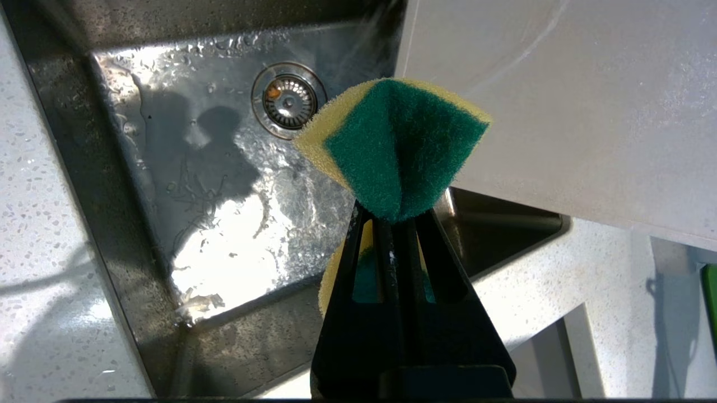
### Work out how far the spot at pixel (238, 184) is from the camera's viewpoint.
521 millimetres

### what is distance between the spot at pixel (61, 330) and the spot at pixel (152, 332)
95 millimetres

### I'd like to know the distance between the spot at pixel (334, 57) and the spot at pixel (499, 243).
383 millimetres

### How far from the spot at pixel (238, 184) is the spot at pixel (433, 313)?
480 millimetres

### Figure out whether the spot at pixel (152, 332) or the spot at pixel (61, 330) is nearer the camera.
the spot at pixel (61, 330)

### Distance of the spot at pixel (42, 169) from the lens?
270 millimetres

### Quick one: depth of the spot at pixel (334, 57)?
589 millimetres

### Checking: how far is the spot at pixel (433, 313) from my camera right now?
82 millimetres

